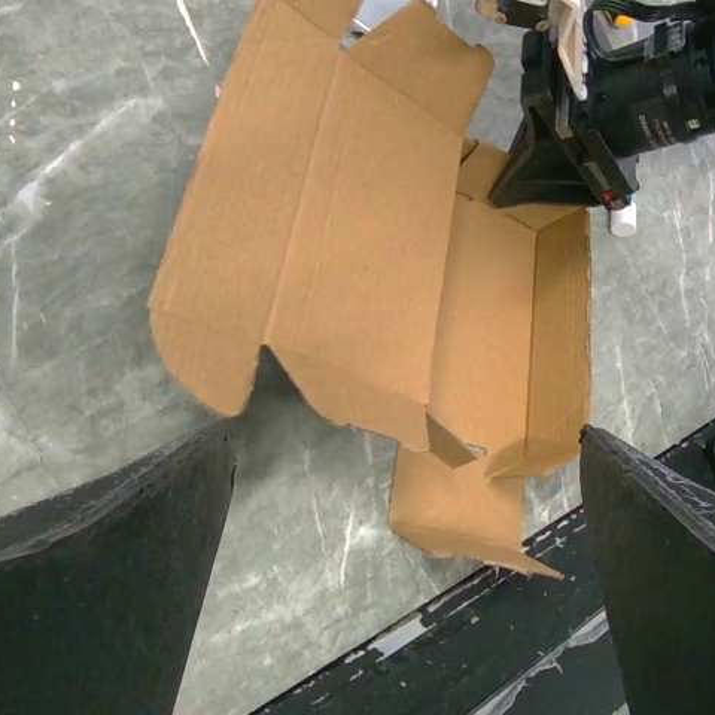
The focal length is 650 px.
Looking at the image, how far left or right of the fingertips is the paper box at <347, 259>? (in mm) Roughly is fine. left by 36
If the end effector travels 70 millimeters straight along where it's pointed, does it stop short of the paper box at <347, 259>? True or false? True.
